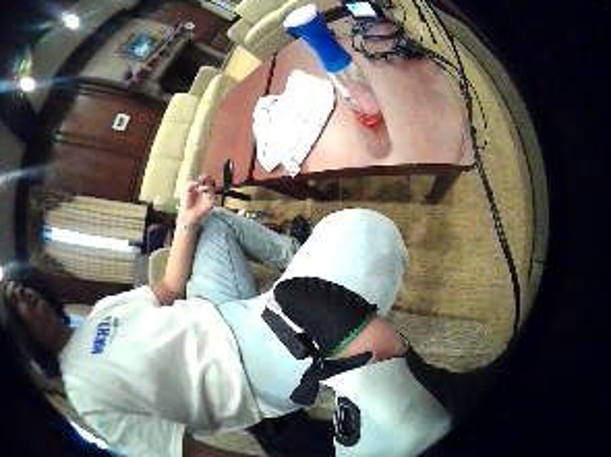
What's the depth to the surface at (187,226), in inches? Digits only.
16.0
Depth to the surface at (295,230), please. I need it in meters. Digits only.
0.829
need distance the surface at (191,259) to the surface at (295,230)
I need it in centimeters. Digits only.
51.3
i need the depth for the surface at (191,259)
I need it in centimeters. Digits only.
43.1
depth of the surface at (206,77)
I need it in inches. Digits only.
45.3
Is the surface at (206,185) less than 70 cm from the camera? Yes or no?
Yes.
